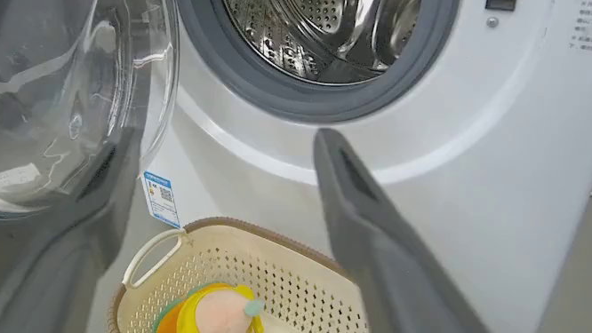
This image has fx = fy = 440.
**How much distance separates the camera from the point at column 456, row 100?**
The photo places the point at column 456, row 100 at a depth of 0.449 m.

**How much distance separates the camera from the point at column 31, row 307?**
The photo places the point at column 31, row 307 at a depth of 0.064 m.

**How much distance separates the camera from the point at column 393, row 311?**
The photo places the point at column 393, row 311 at a depth of 0.075 m.

